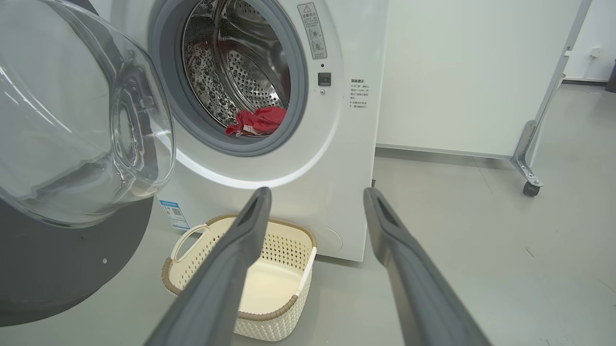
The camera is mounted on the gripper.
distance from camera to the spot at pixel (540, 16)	65.1 cm.
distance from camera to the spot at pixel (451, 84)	82.5 cm.
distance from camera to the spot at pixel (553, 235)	67.6 cm.
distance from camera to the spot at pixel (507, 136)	87.8 cm.
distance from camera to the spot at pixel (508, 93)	79.3 cm.
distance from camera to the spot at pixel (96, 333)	48.7 cm.
